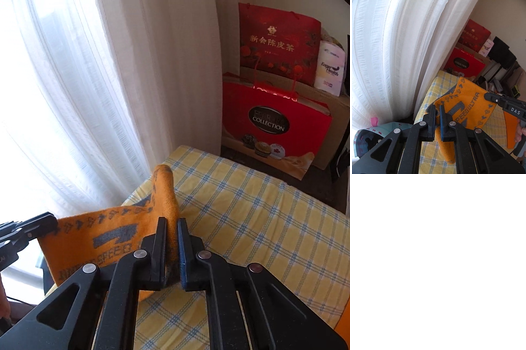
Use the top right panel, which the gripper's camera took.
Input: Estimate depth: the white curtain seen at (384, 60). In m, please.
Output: 0.17 metres
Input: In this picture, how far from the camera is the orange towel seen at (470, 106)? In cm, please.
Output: 19 centimetres
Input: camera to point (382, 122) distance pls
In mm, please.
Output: 357 millimetres
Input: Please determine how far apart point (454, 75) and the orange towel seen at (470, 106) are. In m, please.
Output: 0.45 metres
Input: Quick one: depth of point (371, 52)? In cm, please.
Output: 12 centimetres
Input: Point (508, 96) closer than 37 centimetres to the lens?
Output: no
